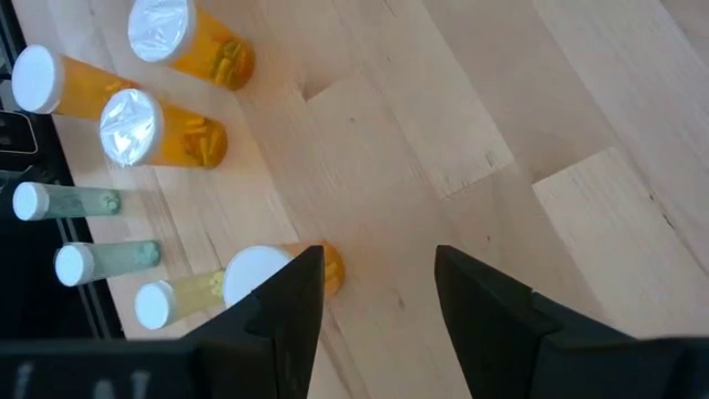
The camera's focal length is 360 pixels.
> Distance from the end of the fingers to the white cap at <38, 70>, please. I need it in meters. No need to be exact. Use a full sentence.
From the fingertips, the distance to the white cap at <38, 70> comes to 0.27 meters.
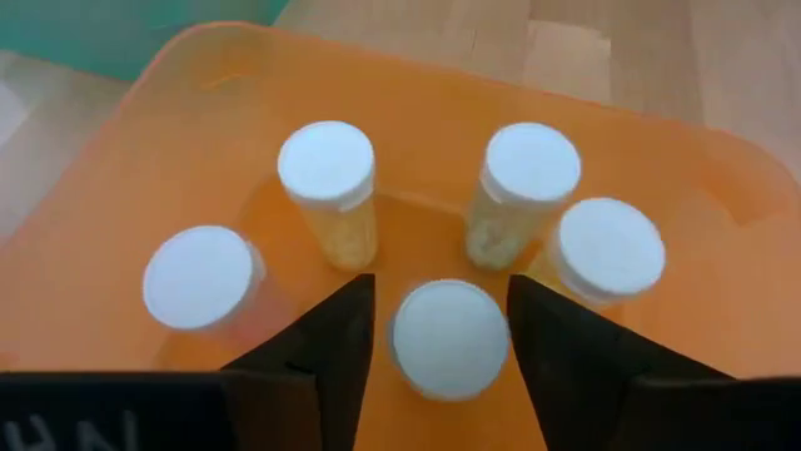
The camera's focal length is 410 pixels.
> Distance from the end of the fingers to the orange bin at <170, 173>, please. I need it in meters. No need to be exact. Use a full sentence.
From the fingertips, the distance to the orange bin at <170, 173> comes to 0.14 meters.
